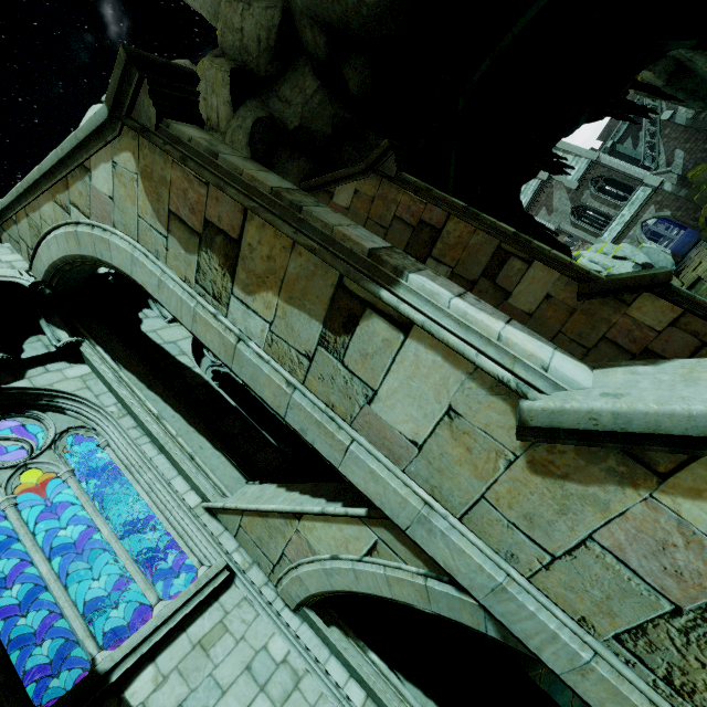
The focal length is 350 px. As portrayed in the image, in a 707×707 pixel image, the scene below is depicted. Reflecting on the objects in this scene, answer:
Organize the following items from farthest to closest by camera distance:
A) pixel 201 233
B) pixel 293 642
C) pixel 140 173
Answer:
pixel 293 642
pixel 140 173
pixel 201 233

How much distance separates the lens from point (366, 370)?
10.9ft

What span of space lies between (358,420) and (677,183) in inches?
1887

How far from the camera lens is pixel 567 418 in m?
2.32

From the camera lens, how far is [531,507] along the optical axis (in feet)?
9.14

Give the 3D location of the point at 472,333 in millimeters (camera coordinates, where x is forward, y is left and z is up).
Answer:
(2736, -919, 158)

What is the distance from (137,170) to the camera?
448 cm

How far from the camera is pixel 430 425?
122 inches

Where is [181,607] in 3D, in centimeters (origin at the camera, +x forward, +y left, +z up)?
(513, 249, -368)

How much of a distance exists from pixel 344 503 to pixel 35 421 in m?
6.60

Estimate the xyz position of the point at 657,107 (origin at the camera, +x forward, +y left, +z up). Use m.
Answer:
(34.59, -29.78, 24.05)

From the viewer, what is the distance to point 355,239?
10.3 feet

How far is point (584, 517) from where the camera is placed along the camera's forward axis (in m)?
2.58

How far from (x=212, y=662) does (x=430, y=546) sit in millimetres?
3963

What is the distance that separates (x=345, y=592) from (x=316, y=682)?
1747 millimetres

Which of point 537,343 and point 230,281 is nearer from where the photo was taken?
point 537,343

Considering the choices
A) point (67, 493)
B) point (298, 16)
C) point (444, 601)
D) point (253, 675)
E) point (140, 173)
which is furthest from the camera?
point (67, 493)

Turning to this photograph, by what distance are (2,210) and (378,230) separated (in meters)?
8.33

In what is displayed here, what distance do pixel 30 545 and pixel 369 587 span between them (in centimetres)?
524

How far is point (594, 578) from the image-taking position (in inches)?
105

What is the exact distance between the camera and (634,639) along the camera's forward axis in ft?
8.63

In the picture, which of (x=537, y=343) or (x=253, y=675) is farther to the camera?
(x=253, y=675)

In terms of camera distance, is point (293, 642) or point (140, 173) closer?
point (140, 173)
